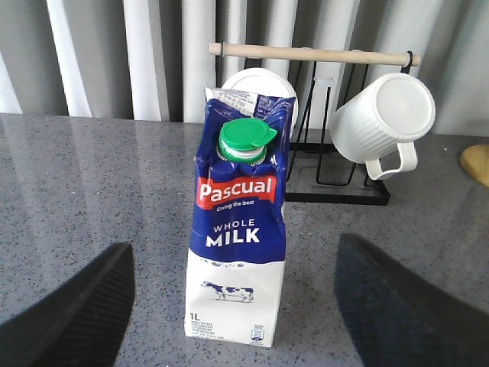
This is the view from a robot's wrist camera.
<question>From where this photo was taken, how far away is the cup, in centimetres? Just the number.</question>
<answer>38.4</answer>
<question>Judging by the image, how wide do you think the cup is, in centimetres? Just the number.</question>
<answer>11.3</answer>
